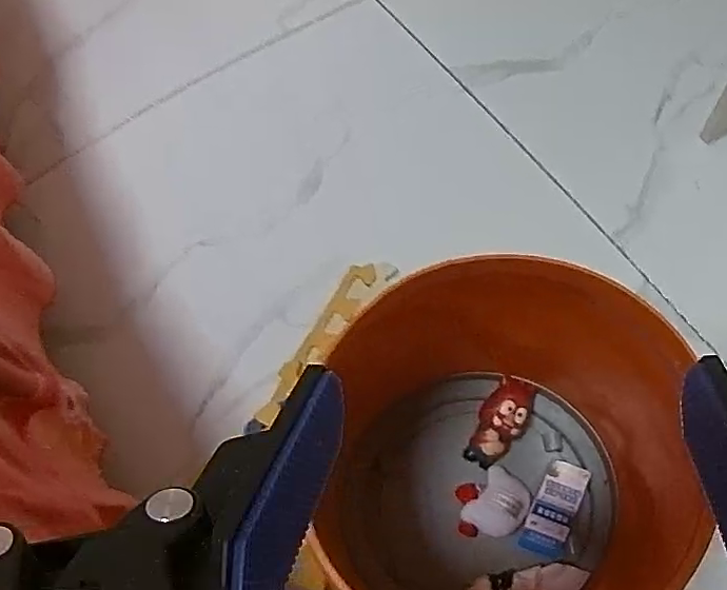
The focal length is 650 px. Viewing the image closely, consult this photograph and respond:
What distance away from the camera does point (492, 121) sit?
0.822 metres

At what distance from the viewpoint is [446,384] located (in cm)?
56.8

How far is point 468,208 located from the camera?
772mm

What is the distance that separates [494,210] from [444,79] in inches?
8.70

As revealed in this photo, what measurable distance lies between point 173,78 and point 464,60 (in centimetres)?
43.2

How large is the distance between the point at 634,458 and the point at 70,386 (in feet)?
1.729

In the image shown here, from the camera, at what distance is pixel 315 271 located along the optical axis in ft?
2.485

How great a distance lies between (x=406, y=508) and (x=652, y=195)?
0.499 metres

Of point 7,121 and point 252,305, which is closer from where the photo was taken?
point 252,305

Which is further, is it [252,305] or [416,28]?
[416,28]

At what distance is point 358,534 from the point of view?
1.774ft

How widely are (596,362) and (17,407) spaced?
43.4cm

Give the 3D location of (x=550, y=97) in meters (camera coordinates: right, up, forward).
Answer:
(0.251, 0.270, 0.830)

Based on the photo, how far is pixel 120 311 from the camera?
0.755m

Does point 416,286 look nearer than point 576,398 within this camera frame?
Yes

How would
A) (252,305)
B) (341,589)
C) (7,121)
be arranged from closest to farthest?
(341,589)
(252,305)
(7,121)

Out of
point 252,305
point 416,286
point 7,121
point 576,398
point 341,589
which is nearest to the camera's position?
point 341,589

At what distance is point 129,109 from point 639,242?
2.394ft

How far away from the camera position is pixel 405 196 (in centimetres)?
78.6

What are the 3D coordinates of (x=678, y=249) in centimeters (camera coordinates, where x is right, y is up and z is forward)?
(37.9, 5.1, 72.0)

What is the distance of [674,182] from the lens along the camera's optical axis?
758 mm

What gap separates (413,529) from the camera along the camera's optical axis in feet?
1.765

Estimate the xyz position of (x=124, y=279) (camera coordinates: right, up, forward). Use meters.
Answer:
(-0.299, 0.013, 0.772)
